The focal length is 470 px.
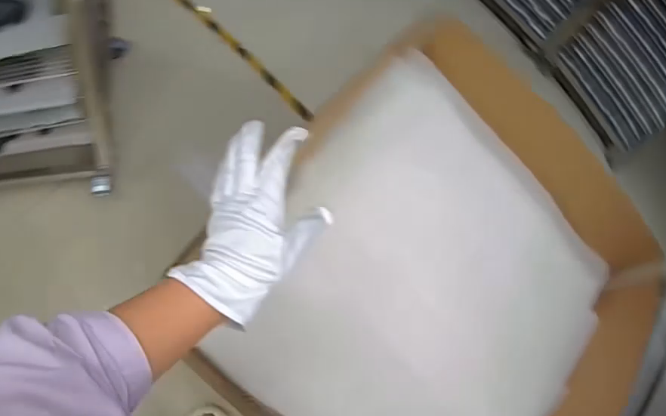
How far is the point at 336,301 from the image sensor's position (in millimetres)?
602

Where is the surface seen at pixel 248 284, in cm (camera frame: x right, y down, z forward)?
(-6.7, 6.1, 36.3)

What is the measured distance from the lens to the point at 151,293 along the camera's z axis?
13.81 inches

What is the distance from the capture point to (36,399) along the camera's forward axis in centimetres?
21.0

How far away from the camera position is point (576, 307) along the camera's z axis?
758mm

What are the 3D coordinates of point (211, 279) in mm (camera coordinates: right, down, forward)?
(-96, 56, 355)

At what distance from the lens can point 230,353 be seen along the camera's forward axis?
0.557m

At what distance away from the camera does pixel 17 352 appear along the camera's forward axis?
0.784 feet

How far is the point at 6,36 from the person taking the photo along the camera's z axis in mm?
679

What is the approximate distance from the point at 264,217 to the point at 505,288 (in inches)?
18.75

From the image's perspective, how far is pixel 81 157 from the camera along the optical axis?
1104mm

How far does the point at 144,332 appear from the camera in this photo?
0.337m

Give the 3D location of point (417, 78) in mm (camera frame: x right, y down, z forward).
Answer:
(149, -224, 770)
